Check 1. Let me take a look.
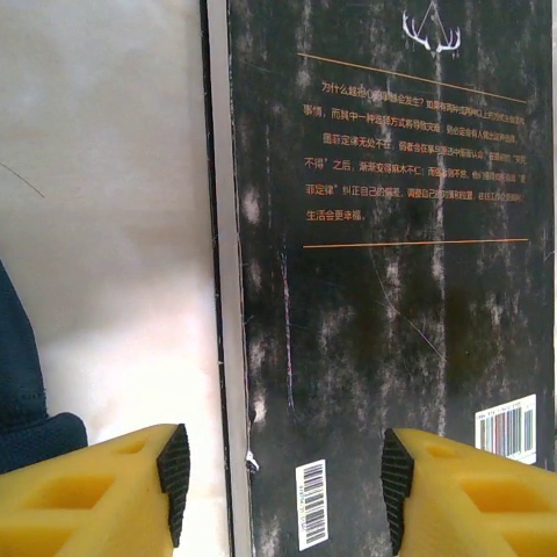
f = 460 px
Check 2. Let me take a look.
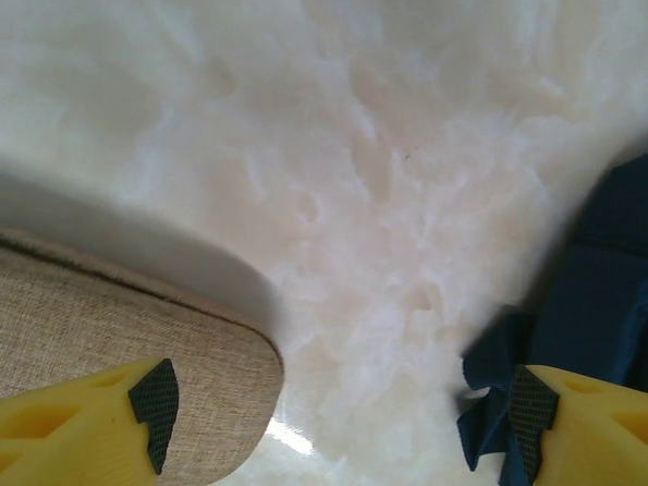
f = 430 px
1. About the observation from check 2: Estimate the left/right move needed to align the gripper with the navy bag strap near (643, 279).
right: 11.5 cm
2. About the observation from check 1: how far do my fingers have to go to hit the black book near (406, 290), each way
right: 3.9 cm, up: 0.5 cm and forward: 6.3 cm
